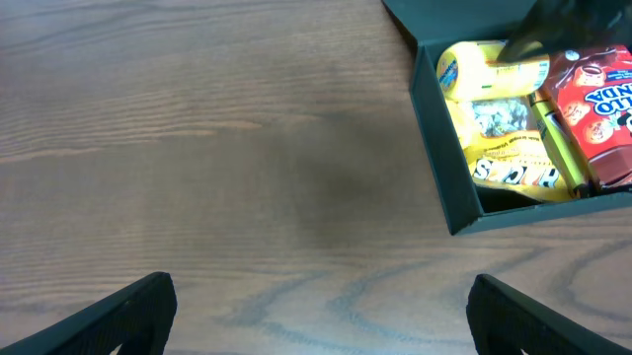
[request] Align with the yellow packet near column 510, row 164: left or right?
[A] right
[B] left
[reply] A
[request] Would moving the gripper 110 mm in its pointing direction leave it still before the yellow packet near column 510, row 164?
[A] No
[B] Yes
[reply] B
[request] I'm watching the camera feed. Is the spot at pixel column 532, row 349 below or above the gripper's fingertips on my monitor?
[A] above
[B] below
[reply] B
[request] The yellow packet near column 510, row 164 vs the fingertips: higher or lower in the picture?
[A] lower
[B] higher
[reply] B
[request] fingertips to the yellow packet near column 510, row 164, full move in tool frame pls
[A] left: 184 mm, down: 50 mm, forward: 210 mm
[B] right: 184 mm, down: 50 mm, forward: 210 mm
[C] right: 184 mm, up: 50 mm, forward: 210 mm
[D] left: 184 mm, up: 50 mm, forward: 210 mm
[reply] B
